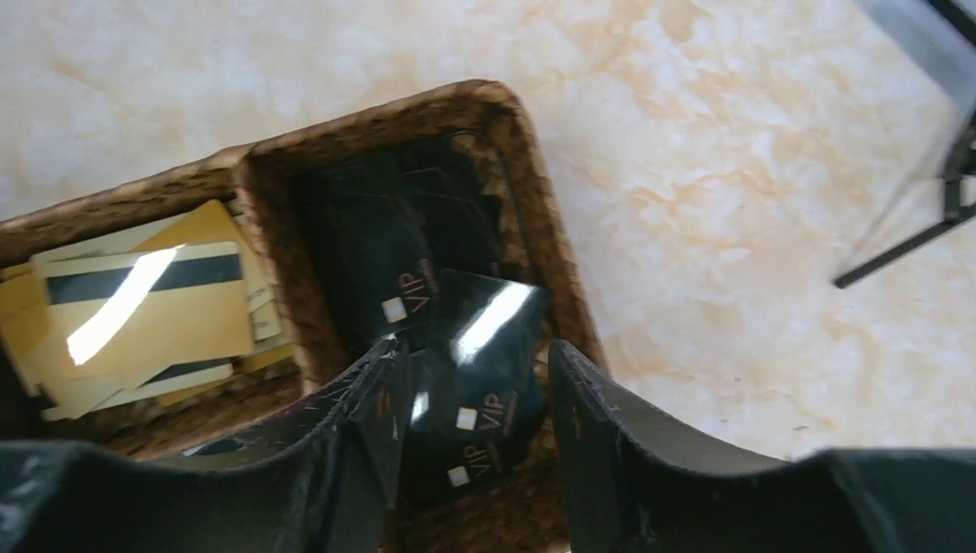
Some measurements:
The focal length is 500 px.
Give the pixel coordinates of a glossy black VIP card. <488, 328>
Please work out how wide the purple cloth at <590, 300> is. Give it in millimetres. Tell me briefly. The camera can't see the purple cloth from here.
